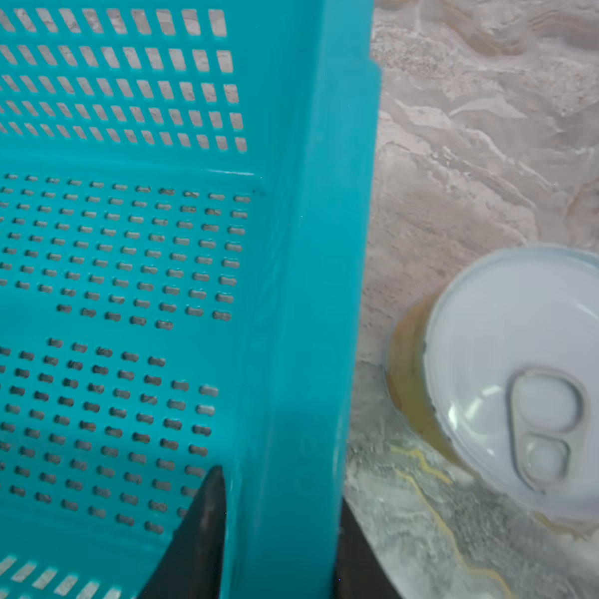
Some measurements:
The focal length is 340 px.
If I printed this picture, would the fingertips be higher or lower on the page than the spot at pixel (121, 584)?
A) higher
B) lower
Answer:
A
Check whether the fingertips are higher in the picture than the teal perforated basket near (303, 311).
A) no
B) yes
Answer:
A
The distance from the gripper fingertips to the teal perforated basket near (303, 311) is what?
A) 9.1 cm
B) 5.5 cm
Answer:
B
